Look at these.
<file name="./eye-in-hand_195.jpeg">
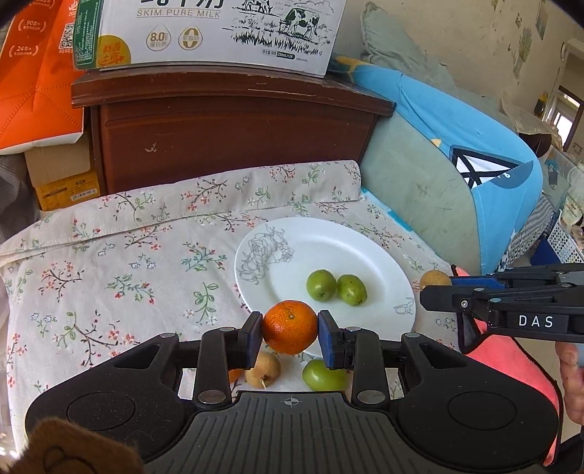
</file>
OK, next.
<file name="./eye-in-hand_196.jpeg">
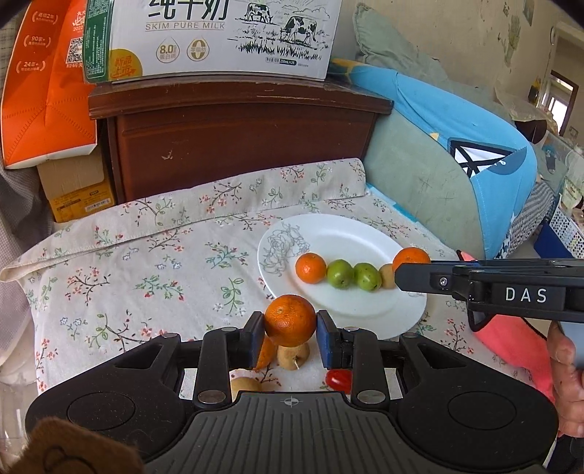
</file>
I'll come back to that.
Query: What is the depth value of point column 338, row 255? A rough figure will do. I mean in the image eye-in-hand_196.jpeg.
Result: Roughly 337 mm.
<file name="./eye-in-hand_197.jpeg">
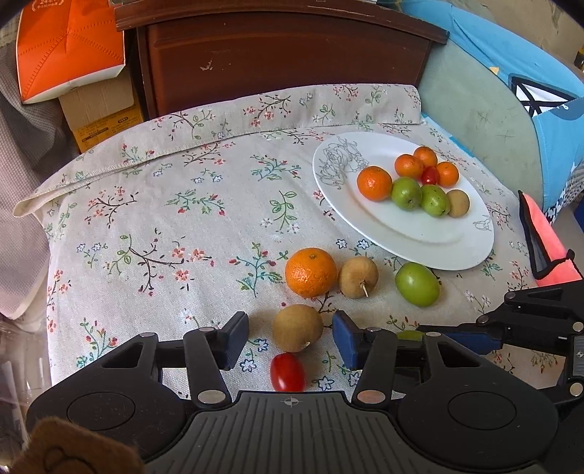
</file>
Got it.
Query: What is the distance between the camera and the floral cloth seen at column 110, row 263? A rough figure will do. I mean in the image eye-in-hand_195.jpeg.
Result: Looks like 240 mm.
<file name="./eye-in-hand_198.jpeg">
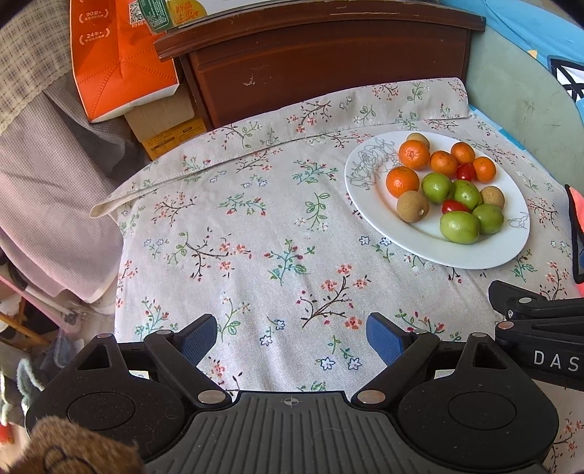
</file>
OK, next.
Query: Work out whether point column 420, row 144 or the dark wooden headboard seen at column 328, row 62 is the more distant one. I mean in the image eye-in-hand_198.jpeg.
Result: The dark wooden headboard seen at column 328, row 62 is further away.
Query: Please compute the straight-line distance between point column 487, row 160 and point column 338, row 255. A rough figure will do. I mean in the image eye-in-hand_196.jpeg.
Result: Close to 282 mm.
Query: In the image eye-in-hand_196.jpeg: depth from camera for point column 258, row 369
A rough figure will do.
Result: 211 mm or so.
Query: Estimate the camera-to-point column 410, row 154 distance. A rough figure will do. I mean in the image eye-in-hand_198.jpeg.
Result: Roughly 248 mm from the viewpoint.
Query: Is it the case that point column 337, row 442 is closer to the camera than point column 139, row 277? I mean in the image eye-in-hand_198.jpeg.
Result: yep
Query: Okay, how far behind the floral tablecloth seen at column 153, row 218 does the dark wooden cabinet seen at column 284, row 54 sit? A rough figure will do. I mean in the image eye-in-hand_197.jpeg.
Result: Something like 65 mm.
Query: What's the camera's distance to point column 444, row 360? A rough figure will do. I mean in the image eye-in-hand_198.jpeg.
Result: 83 mm or so.
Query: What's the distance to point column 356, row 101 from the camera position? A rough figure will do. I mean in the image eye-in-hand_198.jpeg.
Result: Roughly 321 mm from the viewpoint.
